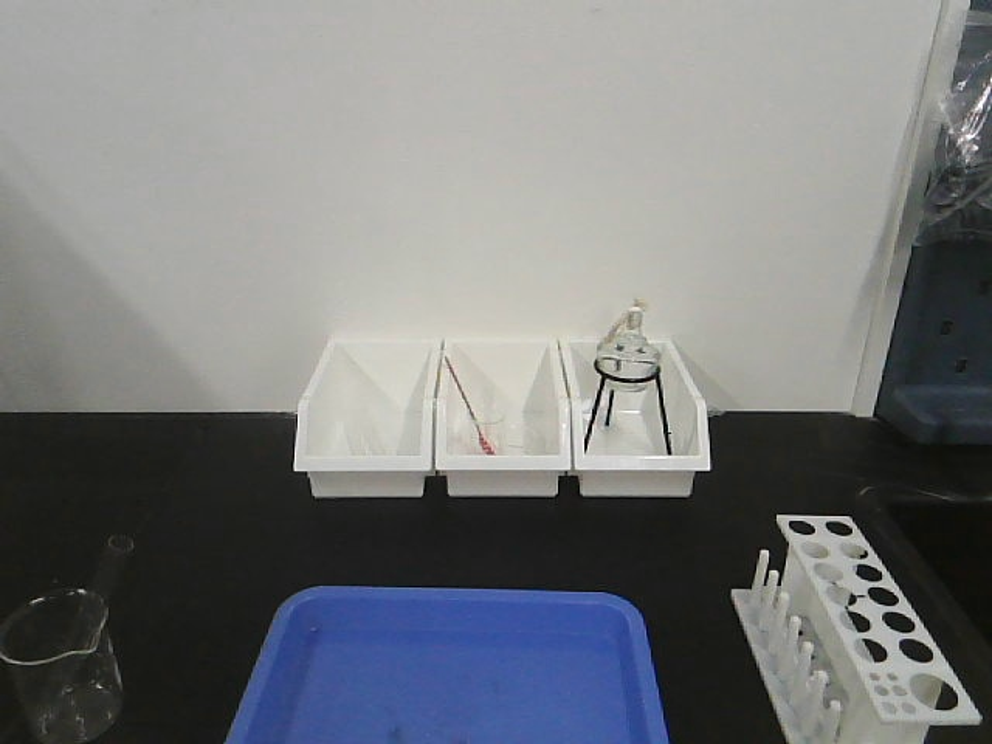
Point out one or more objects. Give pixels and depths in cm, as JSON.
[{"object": "glass alcohol lamp", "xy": [628, 371], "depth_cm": 94.8}, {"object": "small glass beaker in bin", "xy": [487, 436], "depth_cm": 99.2}, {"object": "black wire tripod stand", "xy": [603, 378], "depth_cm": 104.1}, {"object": "grey pegboard drying rack", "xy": [947, 282], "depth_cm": 98.2}, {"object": "plastic bag of pegs", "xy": [958, 172], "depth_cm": 86.7}]
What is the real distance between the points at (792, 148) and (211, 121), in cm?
71.9
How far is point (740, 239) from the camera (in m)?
0.991
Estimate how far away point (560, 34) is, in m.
0.890
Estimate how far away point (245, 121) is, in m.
0.936
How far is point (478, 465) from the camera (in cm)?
86.5
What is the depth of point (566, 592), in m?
0.714
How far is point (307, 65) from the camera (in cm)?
90.8
